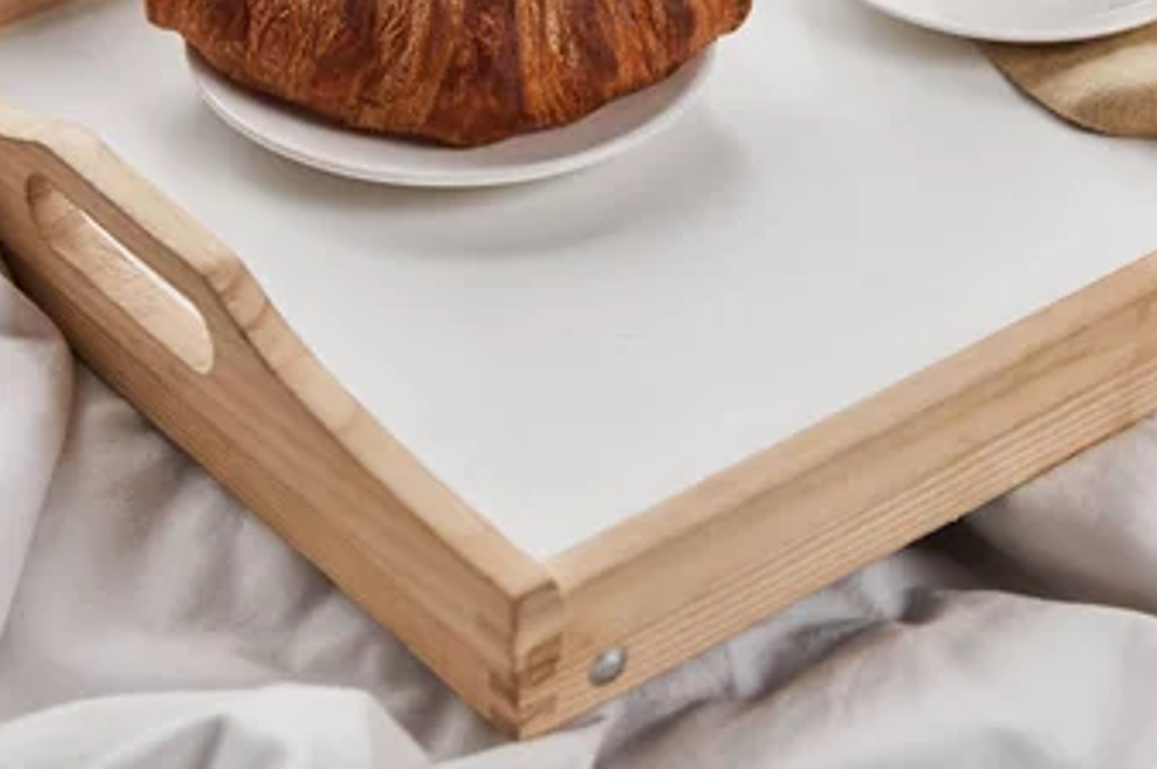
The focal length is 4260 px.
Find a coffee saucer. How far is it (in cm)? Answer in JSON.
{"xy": [1021, 12], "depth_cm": 123.7}
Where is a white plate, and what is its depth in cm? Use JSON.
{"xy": [448, 159], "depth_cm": 115.1}
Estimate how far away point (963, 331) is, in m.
1.105
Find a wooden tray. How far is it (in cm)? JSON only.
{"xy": [636, 290], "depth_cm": 112.2}
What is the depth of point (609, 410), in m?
1.074
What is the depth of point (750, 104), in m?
1.208
